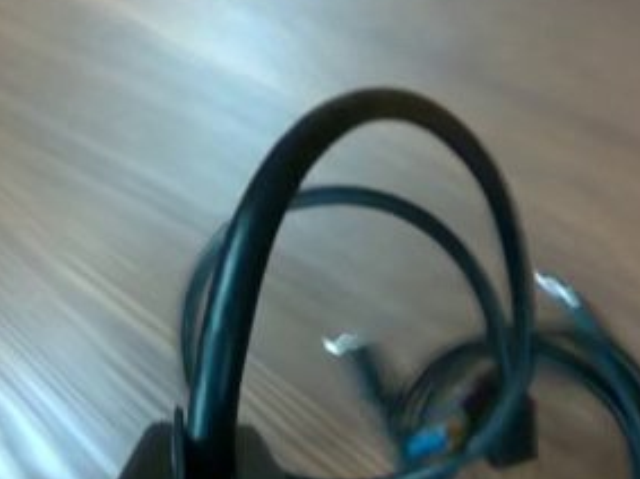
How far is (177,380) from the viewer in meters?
0.391

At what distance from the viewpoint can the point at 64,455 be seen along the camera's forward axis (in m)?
0.403

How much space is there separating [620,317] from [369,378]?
11.2 cm

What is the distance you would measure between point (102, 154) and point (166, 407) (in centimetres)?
15.3

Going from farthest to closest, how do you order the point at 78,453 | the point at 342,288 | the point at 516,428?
the point at 78,453 > the point at 342,288 > the point at 516,428

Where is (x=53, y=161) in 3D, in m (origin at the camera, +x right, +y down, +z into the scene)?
(-0.166, -0.048, 0.436)

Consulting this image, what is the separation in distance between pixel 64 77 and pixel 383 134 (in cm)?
20.9

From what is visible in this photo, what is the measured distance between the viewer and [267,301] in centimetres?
38.4

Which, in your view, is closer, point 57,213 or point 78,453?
point 78,453

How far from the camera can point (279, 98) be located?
39.8 cm

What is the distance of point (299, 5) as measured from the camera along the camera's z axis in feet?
1.321

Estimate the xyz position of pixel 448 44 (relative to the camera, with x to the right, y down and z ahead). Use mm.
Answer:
(63, -98, 376)

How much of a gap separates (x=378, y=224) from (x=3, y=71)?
27.4 cm

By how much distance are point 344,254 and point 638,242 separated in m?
0.129

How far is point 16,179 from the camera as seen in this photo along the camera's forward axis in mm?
442

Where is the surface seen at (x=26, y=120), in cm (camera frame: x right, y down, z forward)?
(-18.9, -7.6, 44.7)

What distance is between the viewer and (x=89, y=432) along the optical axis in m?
0.401

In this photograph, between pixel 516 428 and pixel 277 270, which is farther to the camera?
pixel 277 270

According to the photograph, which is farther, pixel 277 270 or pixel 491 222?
pixel 277 270

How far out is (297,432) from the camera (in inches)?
14.53

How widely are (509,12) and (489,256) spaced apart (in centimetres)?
12.1

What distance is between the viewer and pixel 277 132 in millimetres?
395

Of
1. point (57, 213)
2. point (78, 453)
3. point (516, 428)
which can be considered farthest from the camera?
point (57, 213)
